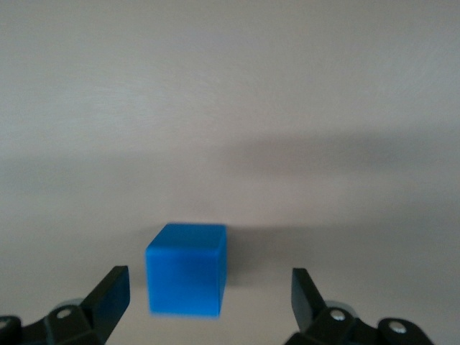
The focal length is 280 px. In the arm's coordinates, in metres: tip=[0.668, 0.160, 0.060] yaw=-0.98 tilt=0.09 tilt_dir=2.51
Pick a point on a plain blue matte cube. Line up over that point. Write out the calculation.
Plain blue matte cube: at (185, 269)
Where the gripper would land: (216, 264)
Offset right in the image: about -0.020 m
Offset up in the image: about -0.005 m
Image right, in the arm's axes = (cos(yaw), sin(yaw)) = (cos(-0.98), sin(-0.98)) = (0.557, -0.830)
Image up, in the arm's axes = (-sin(yaw), cos(yaw)) = (0.830, 0.557)
Move = offset right * image right + offset up * image up = -0.020 * (0.557, -0.830) + (-0.005) * (0.830, 0.557) = (-0.015, 0.014) m
Target = tip + move = (0.668, 0.160) + (-0.015, 0.014) = (0.653, 0.174) m
Distance to move = sqrt((-0.015)^2 + 0.014^2) = 0.021 m
Lined up before moving (within 0.02 m)? 0.021 >= 0.02, so no
